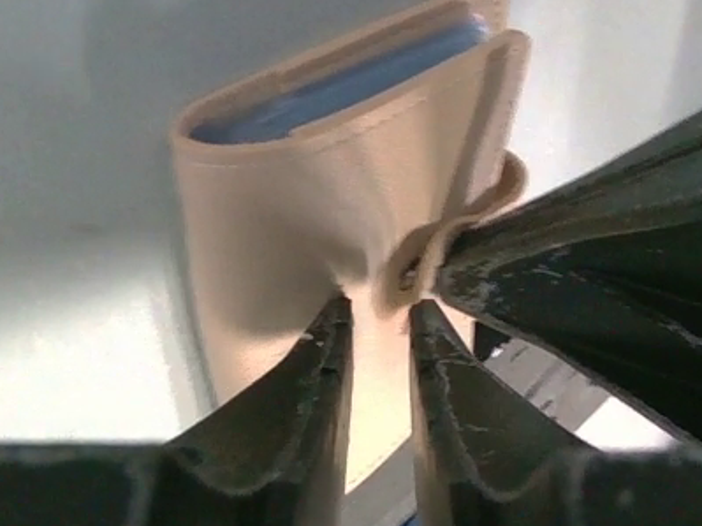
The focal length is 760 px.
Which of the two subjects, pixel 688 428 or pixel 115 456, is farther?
pixel 688 428

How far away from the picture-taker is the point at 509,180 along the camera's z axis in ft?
0.571

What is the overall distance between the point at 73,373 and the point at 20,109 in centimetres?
5.0

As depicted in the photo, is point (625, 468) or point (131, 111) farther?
point (131, 111)

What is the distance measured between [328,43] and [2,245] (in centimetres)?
6.2

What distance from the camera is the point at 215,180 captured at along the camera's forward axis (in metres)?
0.120

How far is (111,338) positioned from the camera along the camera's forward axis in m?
0.134

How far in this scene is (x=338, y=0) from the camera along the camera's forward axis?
0.423 ft

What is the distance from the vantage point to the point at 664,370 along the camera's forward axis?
0.484 ft

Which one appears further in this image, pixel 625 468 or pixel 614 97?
pixel 614 97

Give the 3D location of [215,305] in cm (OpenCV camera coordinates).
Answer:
(-2.5, 0.8, 14.2)

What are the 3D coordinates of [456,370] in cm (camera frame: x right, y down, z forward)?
(1.5, 1.5, 10.5)

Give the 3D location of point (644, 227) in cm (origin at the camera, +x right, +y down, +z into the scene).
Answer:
(5.1, -0.6, 13.0)

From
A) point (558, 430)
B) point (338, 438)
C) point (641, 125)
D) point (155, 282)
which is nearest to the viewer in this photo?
point (558, 430)

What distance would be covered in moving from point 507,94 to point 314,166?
5.0cm

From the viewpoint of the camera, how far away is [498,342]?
0.817 ft

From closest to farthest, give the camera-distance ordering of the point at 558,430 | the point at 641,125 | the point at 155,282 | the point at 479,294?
1. the point at 558,430
2. the point at 155,282
3. the point at 479,294
4. the point at 641,125

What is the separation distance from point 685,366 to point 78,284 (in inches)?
4.36

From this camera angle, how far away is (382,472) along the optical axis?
237mm

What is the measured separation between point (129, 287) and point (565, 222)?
0.079m

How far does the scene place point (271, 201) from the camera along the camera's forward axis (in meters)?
0.127

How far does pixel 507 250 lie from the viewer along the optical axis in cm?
15.5

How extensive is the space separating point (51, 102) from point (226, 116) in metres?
0.028
